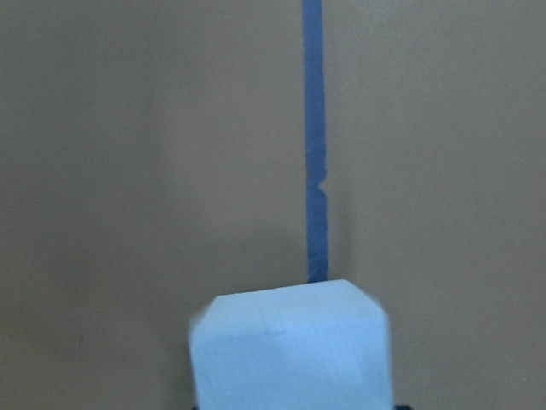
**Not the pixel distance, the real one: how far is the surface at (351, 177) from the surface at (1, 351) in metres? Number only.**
0.180

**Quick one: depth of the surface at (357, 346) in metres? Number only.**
0.122

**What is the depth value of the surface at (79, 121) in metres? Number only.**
0.186

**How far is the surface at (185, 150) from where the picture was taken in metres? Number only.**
0.187

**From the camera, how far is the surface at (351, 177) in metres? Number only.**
0.189

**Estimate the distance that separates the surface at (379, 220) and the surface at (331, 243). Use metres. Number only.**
0.025

